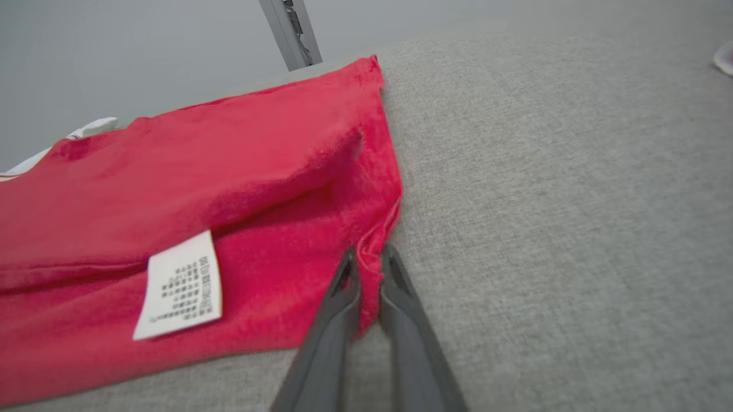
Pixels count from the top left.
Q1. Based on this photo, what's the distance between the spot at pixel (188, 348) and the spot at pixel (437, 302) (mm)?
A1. Just about 77 millimeters.

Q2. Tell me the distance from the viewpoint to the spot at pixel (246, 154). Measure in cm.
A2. Maybe 15.2 centimeters.

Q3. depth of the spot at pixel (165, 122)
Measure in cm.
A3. Somewhere near 19.6 centimeters.

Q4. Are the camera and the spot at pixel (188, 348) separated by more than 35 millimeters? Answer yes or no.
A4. Yes.

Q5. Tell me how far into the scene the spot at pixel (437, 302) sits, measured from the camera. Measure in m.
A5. It's about 0.086 meters away.

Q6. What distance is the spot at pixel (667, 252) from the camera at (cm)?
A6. Close to 8.3 centimeters.

